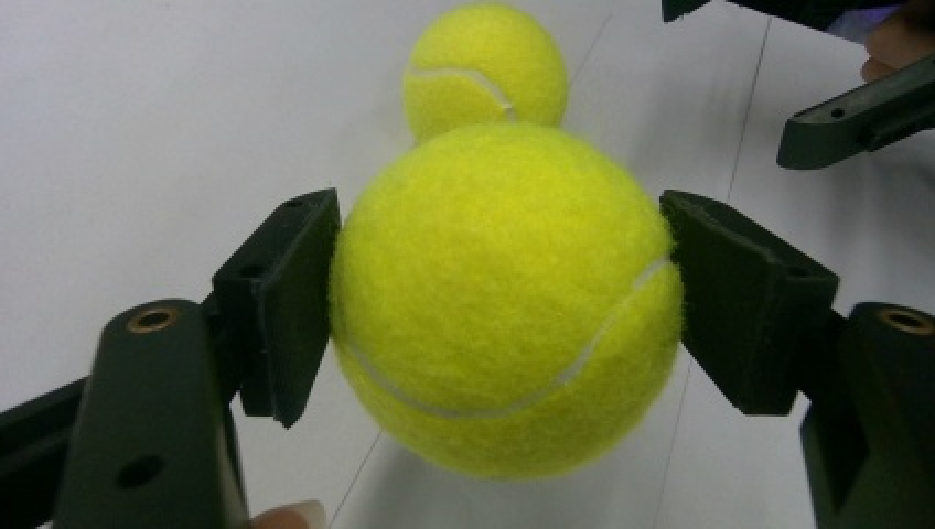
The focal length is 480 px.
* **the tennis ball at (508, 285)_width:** 67mm.
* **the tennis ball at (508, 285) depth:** 78mm.
